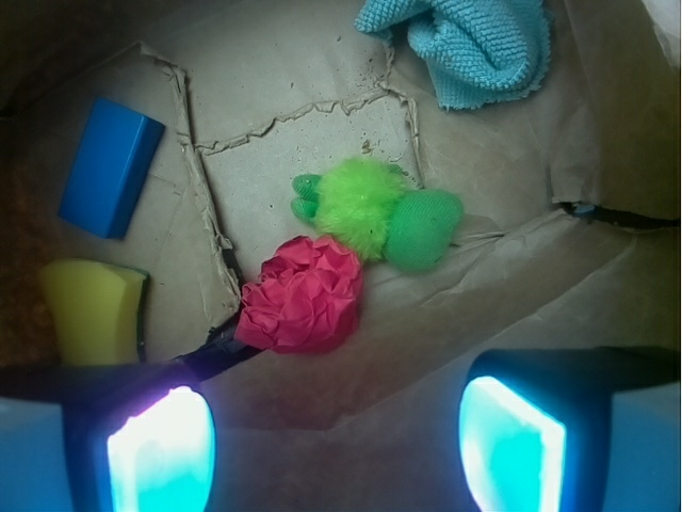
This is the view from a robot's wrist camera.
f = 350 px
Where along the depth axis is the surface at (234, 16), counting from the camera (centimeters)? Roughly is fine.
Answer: ~18 cm
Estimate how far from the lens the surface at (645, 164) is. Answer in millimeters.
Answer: ~122 mm
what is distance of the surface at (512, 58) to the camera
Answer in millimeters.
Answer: ~131 mm
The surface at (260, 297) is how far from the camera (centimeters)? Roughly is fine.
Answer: ~15 cm
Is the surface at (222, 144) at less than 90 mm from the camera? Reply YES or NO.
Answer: NO
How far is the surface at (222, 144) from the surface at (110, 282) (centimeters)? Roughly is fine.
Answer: ~9 cm
